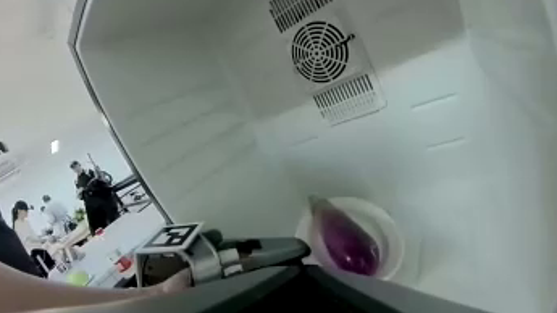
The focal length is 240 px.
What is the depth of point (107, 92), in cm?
24.3
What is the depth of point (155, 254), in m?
0.22
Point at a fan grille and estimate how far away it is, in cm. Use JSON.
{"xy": [322, 49], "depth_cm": 30.7}
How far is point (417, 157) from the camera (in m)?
0.32
